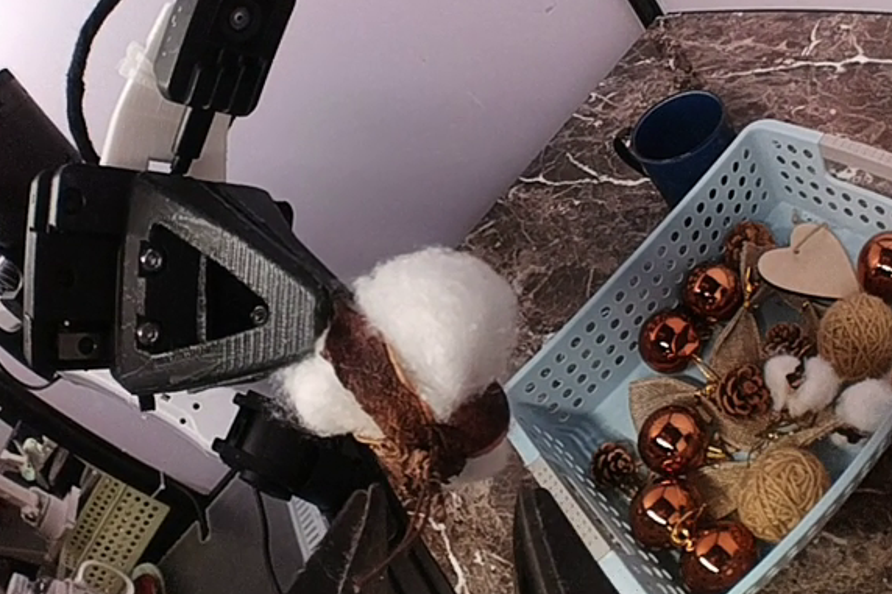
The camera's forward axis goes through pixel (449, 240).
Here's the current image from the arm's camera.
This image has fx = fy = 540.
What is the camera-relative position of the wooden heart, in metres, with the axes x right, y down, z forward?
(0.257, 0.018, 0.315)
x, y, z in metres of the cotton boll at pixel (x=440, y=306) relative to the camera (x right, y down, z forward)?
(-0.002, 0.012, 0.096)
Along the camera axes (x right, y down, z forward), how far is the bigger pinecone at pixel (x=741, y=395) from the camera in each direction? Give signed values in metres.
(0.180, 0.095, 0.287)
